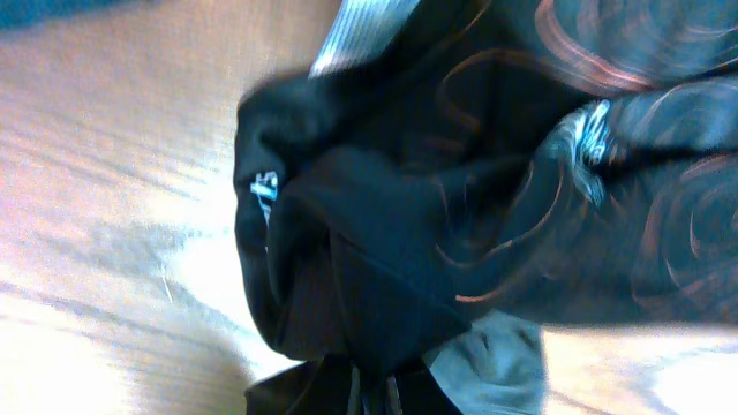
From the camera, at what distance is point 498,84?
0.168 meters

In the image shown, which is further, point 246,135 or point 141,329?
point 141,329

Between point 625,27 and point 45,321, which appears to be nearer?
point 625,27

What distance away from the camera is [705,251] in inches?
7.37

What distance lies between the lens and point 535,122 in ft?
0.570

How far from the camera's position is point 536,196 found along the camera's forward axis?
17.6 cm

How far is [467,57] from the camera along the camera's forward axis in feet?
0.542

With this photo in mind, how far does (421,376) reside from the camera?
0.064 meters

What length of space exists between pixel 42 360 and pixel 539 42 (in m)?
0.303

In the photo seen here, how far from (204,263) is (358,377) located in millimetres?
144

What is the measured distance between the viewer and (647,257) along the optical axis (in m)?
0.187

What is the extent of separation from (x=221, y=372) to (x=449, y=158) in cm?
17.3

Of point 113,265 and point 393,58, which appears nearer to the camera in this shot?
point 393,58

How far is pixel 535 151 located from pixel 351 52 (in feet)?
0.315

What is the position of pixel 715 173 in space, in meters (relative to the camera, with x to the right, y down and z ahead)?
(0.167, -0.017, 0.180)

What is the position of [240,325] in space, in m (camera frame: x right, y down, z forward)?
(-0.072, 0.064, 0.204)

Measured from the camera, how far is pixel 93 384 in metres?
0.211

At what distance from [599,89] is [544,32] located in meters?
0.038

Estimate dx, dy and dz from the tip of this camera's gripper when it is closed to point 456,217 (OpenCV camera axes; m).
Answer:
(0.041, -0.030, 0.081)

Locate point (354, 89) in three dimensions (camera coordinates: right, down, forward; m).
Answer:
(-0.008, -0.053, 0.167)

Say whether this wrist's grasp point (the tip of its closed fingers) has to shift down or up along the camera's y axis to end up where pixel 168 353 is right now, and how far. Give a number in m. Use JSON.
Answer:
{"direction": "down", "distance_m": 0.047}

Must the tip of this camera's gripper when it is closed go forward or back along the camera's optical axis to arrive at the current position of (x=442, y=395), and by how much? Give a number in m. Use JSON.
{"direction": "back", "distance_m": 0.037}

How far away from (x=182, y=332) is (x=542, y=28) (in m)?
0.234

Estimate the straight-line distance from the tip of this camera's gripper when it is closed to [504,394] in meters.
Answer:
0.158

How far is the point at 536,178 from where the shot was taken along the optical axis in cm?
17.5
